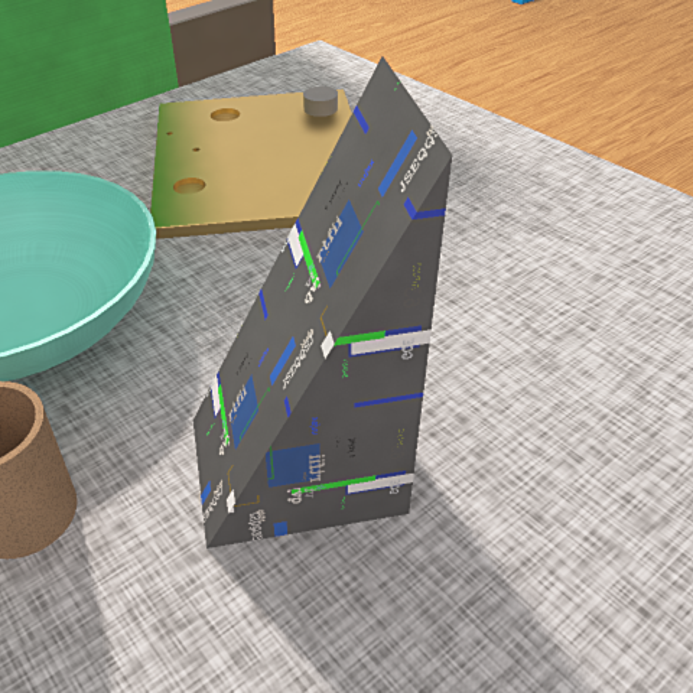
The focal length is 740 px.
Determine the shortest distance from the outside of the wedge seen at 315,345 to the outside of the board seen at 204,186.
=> 6.5 inches
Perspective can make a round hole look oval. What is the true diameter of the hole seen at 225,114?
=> 1.0 inches
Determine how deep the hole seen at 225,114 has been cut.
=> 0.2 inches
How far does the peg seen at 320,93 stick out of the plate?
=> 0.5 inches
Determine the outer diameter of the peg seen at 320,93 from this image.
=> 1.2 inches
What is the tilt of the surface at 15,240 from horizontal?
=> 36°
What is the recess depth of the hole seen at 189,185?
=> 0.2 inches
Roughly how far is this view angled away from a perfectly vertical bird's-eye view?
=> 47°
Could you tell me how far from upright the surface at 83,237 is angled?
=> 52°
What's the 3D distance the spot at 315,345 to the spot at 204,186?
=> 12.4 inches
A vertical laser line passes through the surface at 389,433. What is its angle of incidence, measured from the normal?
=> 90°
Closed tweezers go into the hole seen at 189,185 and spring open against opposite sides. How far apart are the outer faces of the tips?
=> 1.0 inches
